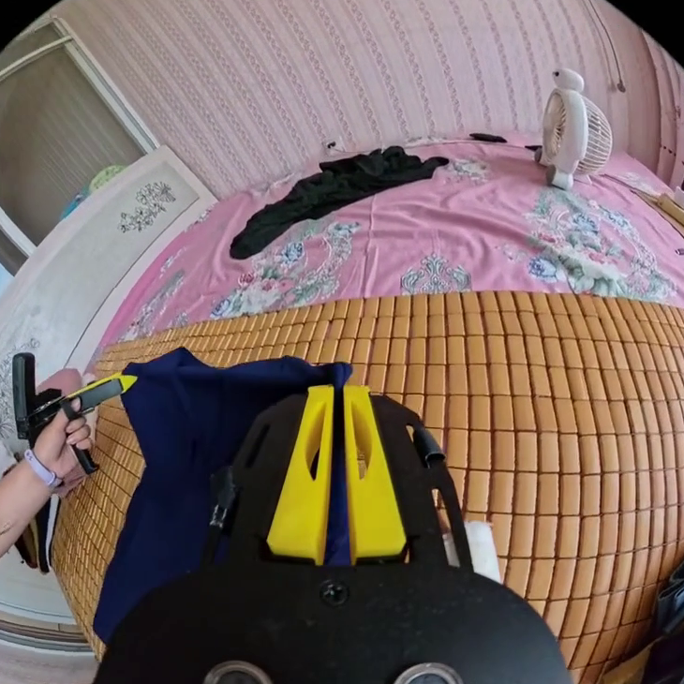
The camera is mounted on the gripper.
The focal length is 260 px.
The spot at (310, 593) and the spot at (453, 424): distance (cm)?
25.6 cm

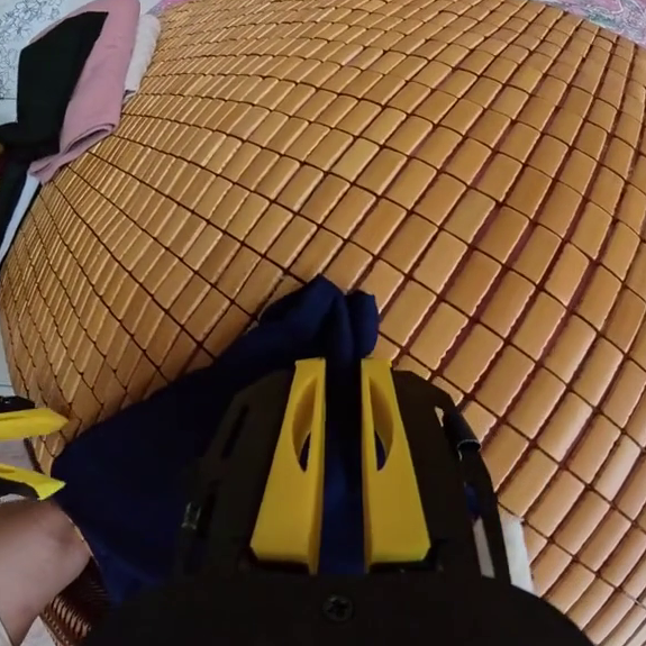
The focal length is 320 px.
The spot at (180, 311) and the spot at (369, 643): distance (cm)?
25.4 cm

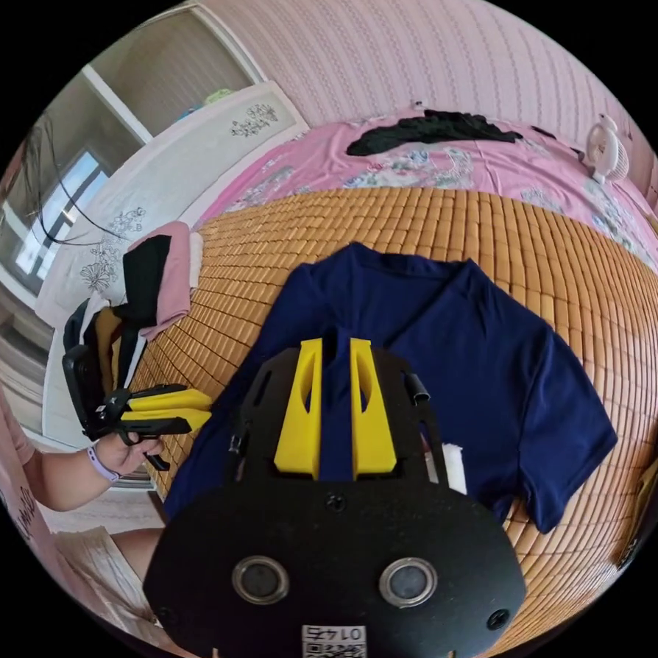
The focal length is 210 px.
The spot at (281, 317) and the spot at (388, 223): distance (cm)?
26.3 cm

